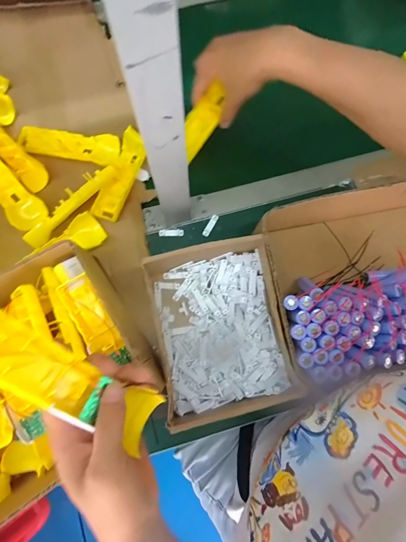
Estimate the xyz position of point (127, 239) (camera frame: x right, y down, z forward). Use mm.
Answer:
(-114, -47, 436)

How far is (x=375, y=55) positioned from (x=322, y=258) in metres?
0.25

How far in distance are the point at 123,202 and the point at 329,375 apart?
366 mm

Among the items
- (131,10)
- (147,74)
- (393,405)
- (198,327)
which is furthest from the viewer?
(198,327)

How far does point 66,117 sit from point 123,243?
24.2 centimetres

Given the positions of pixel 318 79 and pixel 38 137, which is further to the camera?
pixel 38 137

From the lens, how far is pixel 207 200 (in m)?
0.46

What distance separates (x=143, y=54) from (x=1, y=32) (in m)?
0.56

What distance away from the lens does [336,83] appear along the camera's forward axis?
0.984 ft

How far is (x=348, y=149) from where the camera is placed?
1.619 ft

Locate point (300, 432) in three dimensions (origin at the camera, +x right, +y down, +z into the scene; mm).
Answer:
(92, 152, 272)

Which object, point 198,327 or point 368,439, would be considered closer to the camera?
point 368,439

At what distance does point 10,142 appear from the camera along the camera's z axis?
43.6 cm

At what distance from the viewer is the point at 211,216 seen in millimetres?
454

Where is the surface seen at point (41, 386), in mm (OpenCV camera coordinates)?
(-124, 89, 223)

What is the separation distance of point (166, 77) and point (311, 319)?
11.54 inches

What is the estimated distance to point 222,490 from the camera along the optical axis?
49.1 centimetres

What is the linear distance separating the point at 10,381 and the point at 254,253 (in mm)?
315

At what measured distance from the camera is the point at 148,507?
8.81 inches

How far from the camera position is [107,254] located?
427 millimetres

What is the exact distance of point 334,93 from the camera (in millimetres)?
310

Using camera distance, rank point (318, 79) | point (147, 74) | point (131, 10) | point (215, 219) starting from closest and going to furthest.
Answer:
1. point (131, 10)
2. point (147, 74)
3. point (318, 79)
4. point (215, 219)
